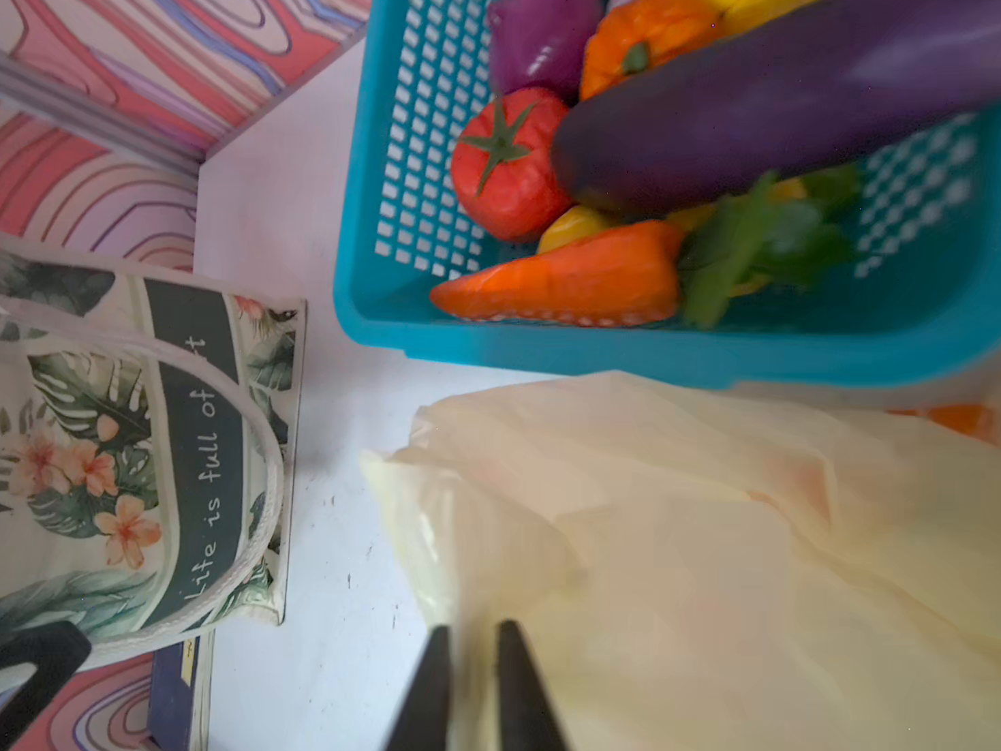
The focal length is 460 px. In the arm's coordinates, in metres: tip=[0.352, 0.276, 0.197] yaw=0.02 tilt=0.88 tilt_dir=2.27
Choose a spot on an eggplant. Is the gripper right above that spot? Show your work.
Eggplant: pixel (903, 54)
Where the gripper would land: (469, 647)
Gap right in the picture ≈ 0.086 m
Gap up in the picture ≈ 0.121 m
Picture right, in the arm's axes = (cos(yaw), sin(yaw)) = (cos(0.02), sin(0.02)) = (1.000, 0.020)
Picture up, in the arm's axes = (-sin(yaw), cos(yaw)) = (-0.020, 1.000)
Move = gap right × picture right + gap up × picture up = 0.086 × (1.000, 0.020) + 0.121 × (-0.020, 1.000) = (0.084, 0.123) m
Goal = tip + move = (0.352, 0.276) + (0.084, 0.123) = (0.436, 0.399) m
Length of the move = √(0.084² + 0.123²) = 0.149 m
Lined up (within 0.02 m)? 0.149 ≥ 0.02, so no
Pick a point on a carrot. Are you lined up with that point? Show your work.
Carrot: pixel (607, 281)
Where the gripper would land: (469, 647)
Gap right in the picture ≈ 0.001 m
Gap up in the picture ≈ 0.103 m
Picture right, in the arm's axes = (cos(yaw), sin(yaw)) = (cos(0.02), sin(0.02)) = (1.000, 0.020)
Picture up, in the arm's axes = (-sin(yaw), cos(yaw)) = (-0.020, 1.000)
Move = gap right × picture right + gap up × picture up = 0.001 × (1.000, 0.020) + 0.103 × (-0.020, 1.000) = (-0.001, 0.103) m
Goal = tip + move = (0.352, 0.276) + (-0.001, 0.103) = (0.351, 0.379) m
Length of the move = √((-0.001)² + 0.103²) = 0.103 m
Lined up (within 0.02 m)? 0.103 ≥ 0.02, so no
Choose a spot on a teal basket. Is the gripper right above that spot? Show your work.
Teal basket: pixel (957, 224)
Where the gripper would land: (469, 647)
Gap right in the picture ≈ 0.098 m
Gap up in the picture ≈ 0.094 m
Picture right, in the arm's axes = (cos(yaw), sin(yaw)) = (cos(0.02), sin(0.02)) = (1.000, 0.020)
Picture up, in the arm's axes = (-sin(yaw), cos(yaw)) = (-0.020, 1.000)
Move = gap right × picture right + gap up × picture up = 0.098 × (1.000, 0.020) + 0.094 × (-0.020, 1.000) = (0.096, 0.096) m
Goal = tip + move = (0.352, 0.276) + (0.096, 0.096) = (0.448, 0.372) m
Length of the move = √(0.096² + 0.096²) = 0.136 m
Lined up (within 0.02 m)? 0.136 ≥ 0.02, so no
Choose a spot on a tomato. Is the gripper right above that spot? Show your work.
Tomato: pixel (512, 195)
Where the gripper would land: (469, 647)
Gap right in the picture ≈ -0.058 m (as if seen from straight overhead; perspective puts the point's pixel right of the landing spot)
Gap up in the picture ≈ 0.170 m
Picture right, in the arm's axes = (cos(yaw), sin(yaw)) = (cos(0.02), sin(0.02)) = (1.000, 0.020)
Picture up, in the arm's axes = (-sin(yaw), cos(yaw)) = (-0.020, 1.000)
Move = gap right × picture right + gap up × picture up = -0.058 × (1.000, 0.020) + 0.170 × (-0.020, 1.000) = (-0.061, 0.169) m
Goal = tip + move = (0.352, 0.276) + (-0.061, 0.169) = (0.291, 0.445) m
Length of the move = √((-0.061)² + 0.169²) = 0.180 m
Lined up (within 0.02 m)? 0.180 ≥ 0.02, so no
